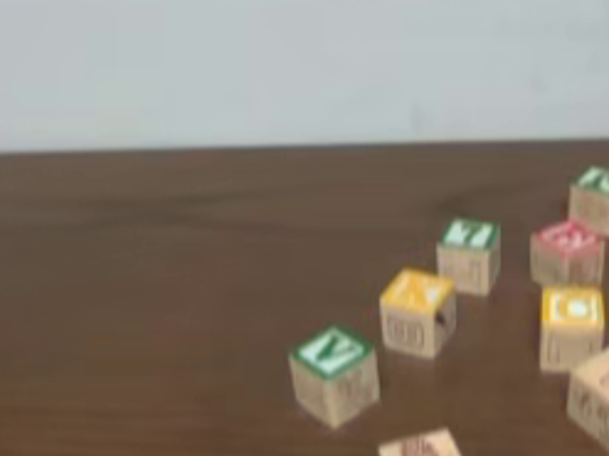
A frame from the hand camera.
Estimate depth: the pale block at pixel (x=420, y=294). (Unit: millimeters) Looks like 407 mm.
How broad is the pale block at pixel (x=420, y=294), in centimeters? It's about 3.8 cm across.
